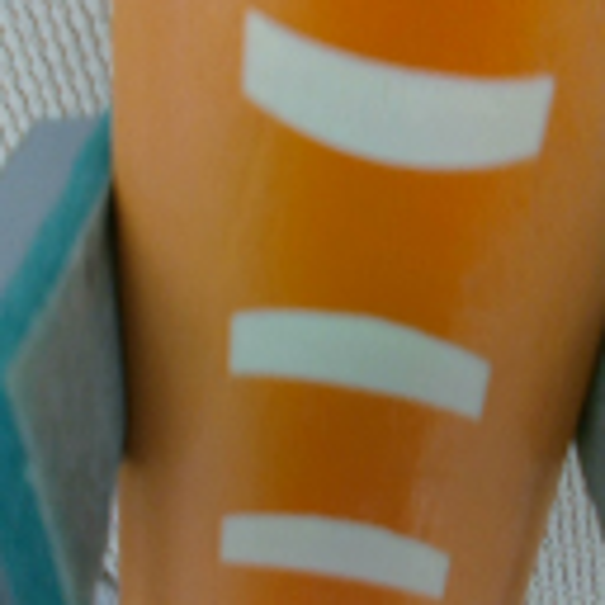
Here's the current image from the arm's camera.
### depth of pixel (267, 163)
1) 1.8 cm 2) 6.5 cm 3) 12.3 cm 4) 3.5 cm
2) 6.5 cm

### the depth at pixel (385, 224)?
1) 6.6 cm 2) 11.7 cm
1) 6.6 cm

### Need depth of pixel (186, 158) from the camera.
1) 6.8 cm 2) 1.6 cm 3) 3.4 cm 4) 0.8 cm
1) 6.8 cm

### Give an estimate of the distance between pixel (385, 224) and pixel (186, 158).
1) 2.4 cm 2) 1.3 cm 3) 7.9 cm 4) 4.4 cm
1) 2.4 cm

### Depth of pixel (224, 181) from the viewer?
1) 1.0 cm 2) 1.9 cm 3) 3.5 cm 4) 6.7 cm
4) 6.7 cm

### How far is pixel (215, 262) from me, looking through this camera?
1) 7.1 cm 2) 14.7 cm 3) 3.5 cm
1) 7.1 cm

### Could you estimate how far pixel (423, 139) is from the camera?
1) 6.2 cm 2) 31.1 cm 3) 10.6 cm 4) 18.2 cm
1) 6.2 cm

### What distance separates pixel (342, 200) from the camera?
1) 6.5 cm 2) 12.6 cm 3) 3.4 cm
1) 6.5 cm

